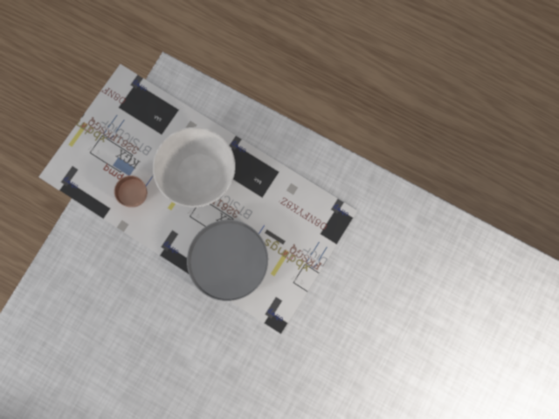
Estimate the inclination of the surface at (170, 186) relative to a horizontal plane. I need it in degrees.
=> 57 degrees
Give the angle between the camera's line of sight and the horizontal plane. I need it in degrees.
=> 81 degrees
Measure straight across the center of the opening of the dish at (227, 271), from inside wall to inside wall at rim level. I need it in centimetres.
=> 13.0 centimetres
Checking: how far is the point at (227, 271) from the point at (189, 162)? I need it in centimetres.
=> 19.6 centimetres
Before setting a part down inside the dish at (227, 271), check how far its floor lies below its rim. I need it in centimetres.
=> 2.0 centimetres
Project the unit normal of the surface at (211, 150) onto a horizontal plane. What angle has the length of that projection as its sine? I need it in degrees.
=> 54 degrees
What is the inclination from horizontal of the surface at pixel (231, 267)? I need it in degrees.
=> 0 degrees
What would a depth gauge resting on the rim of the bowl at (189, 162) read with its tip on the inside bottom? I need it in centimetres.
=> 5.4 centimetres
